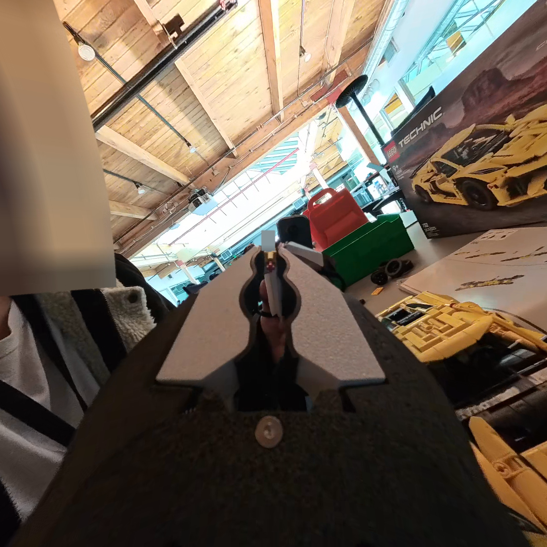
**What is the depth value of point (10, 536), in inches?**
6.6 inches

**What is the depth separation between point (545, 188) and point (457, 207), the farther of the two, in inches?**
5.4 inches

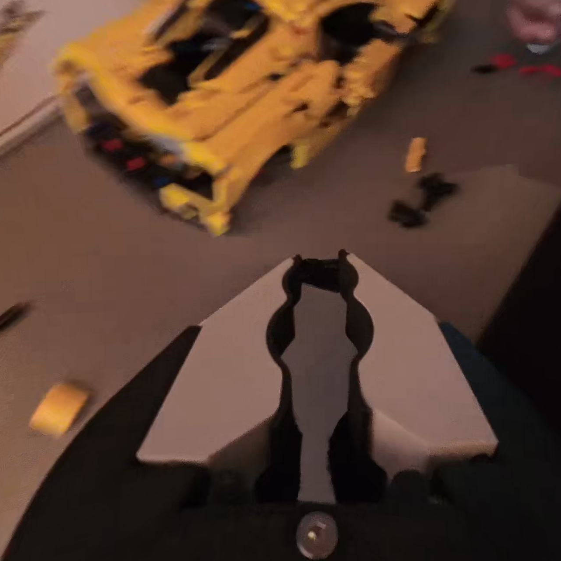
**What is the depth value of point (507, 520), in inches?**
1.9 inches

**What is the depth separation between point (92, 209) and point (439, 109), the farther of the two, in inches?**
1.4 inches

